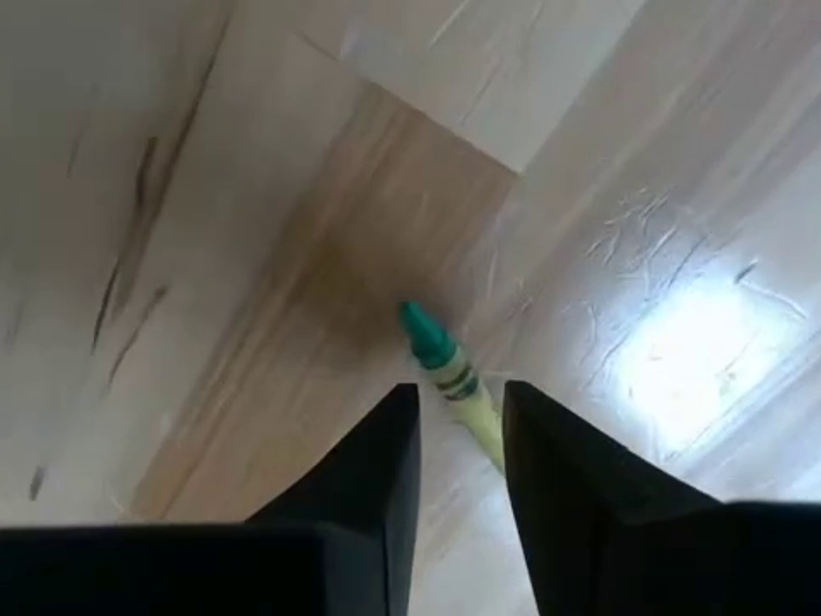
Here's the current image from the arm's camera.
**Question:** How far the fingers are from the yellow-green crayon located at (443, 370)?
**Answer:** 0.7 centimeters

